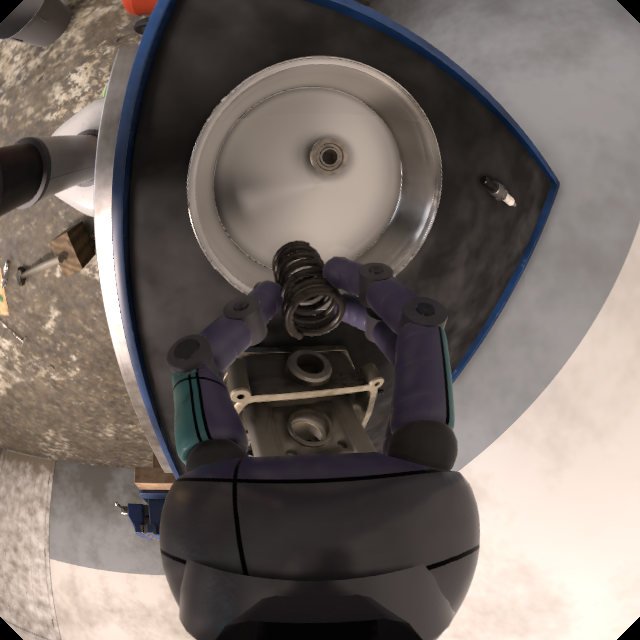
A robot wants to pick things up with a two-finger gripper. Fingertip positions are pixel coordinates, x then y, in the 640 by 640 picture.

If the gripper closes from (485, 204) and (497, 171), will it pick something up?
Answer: Yes

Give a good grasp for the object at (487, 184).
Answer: [[490, 207], [502, 176]]

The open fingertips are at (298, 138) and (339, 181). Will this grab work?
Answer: Yes

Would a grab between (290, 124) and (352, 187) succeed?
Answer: Yes

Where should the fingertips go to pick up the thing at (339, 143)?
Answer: [[319, 191], [329, 122]]

